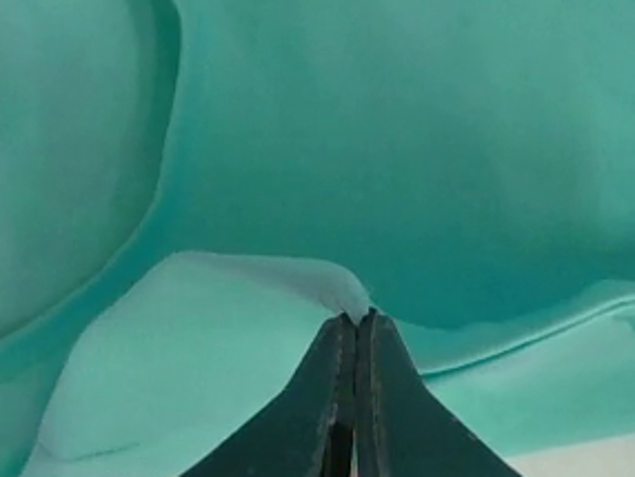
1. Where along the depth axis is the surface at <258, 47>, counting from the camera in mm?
279 mm
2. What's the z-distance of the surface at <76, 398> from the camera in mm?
258 mm
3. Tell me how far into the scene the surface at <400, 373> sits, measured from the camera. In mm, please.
116 mm
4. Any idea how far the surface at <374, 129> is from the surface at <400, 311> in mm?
67 mm
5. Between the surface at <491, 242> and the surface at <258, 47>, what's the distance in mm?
112 mm
